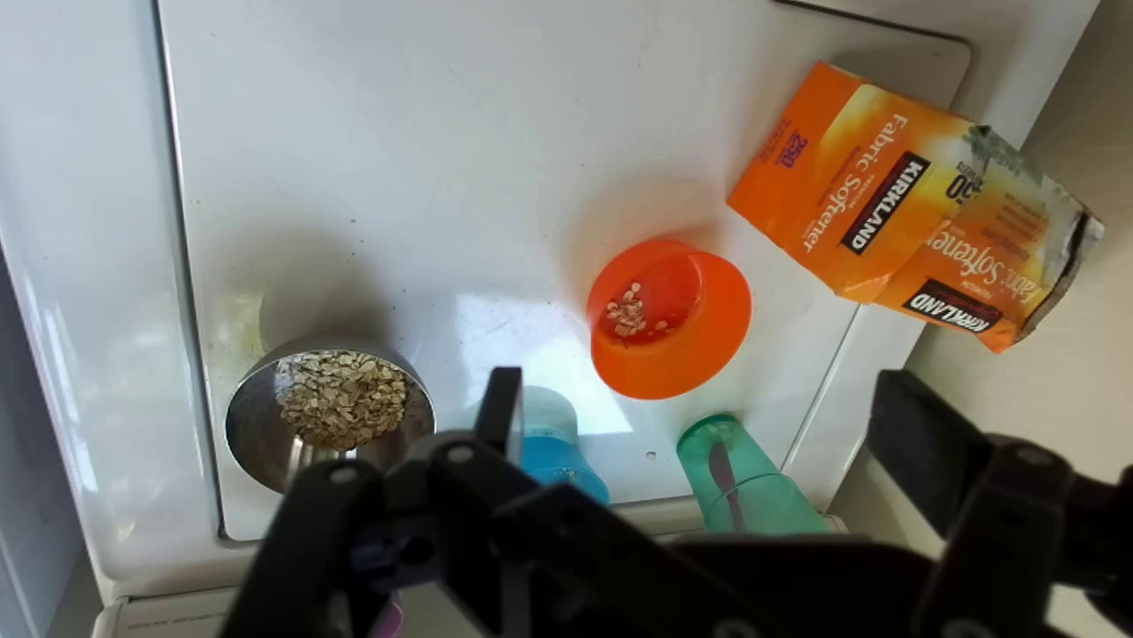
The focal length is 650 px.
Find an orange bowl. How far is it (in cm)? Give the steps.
Pixel: (670, 295)
Edges: (669, 239), (669, 396)
Apparent span = 396 - 239 = 157 px
Real span ≈ 11.5 cm
Depth = focal length * real span / apparent span = 650 * 11.5 / 157 = 47.6 cm
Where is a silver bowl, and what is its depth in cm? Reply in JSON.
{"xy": [273, 453], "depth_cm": 41.3}
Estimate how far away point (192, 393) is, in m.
0.42
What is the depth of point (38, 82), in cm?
31.7
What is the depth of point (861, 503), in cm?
71.5
